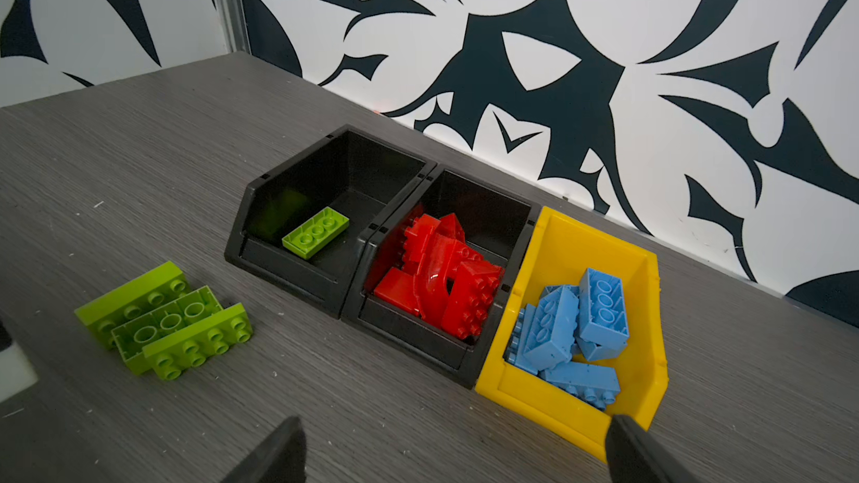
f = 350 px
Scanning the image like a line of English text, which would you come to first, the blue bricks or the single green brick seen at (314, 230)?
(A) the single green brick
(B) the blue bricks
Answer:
(A)
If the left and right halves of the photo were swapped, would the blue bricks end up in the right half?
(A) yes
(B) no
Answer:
(B)
